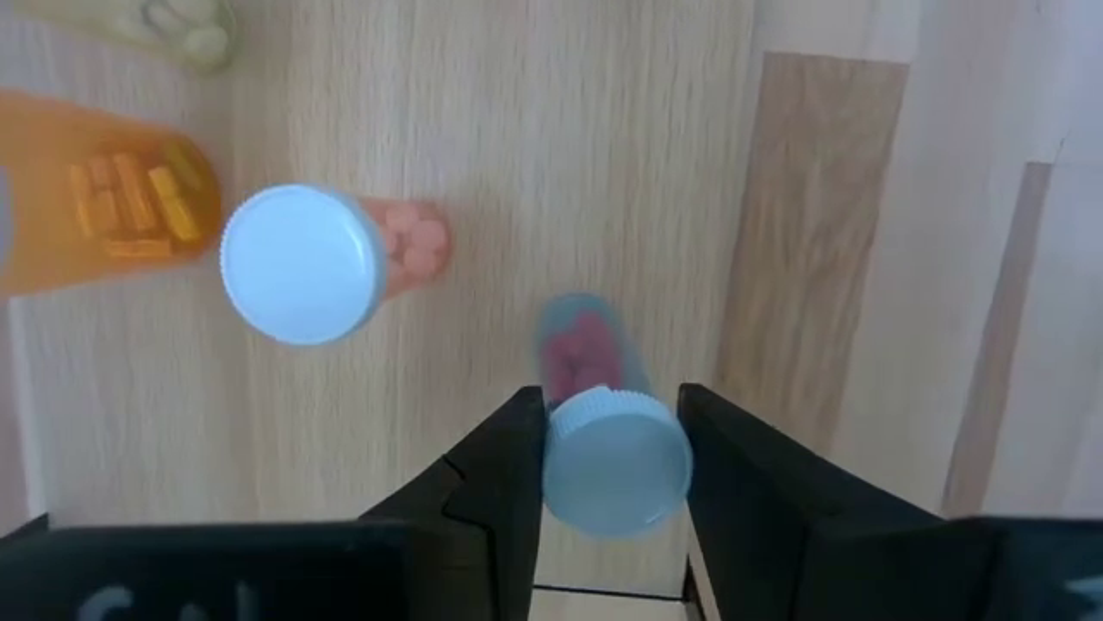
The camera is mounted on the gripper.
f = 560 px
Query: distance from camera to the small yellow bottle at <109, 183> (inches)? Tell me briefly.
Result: Estimated at 5.2 in.
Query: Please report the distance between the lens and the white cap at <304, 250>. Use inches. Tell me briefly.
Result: Its depth is about 3.5 in.
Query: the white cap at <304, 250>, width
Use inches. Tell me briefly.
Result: 1.0 in or so.
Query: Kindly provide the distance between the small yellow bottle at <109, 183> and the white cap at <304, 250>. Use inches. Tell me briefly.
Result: Just about 3.2 in.
